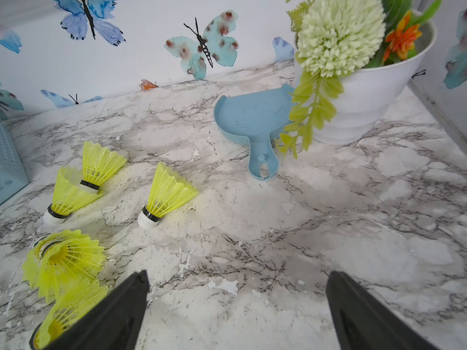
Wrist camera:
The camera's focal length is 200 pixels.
Which way, right or left in the image, would the neon yellow shuttlecock at pixel (72, 198) be shoved if the blue scoop at pixel (251, 115) were pushed straight into it?
Answer:
left
With y measured upward from the image's bottom edge, is the y of the blue scoop at pixel (251, 115) less than the y of the neon yellow shuttlecock at pixel (72, 198)?
Answer:
no
If this photo is mirrored horizontally, which side of the neon yellow shuttlecock at pixel (72, 198) will the blue scoop at pixel (251, 115) be on, left or right?
Answer:
left
